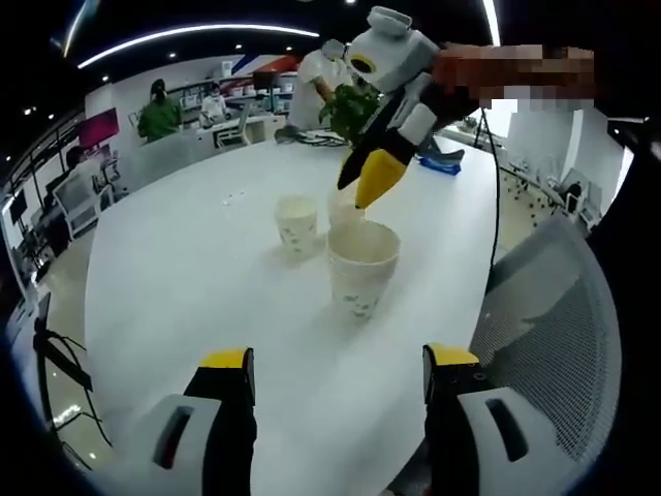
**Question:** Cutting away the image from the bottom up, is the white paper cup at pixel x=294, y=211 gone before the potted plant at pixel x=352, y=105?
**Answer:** yes

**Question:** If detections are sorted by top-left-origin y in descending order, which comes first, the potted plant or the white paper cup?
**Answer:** the white paper cup

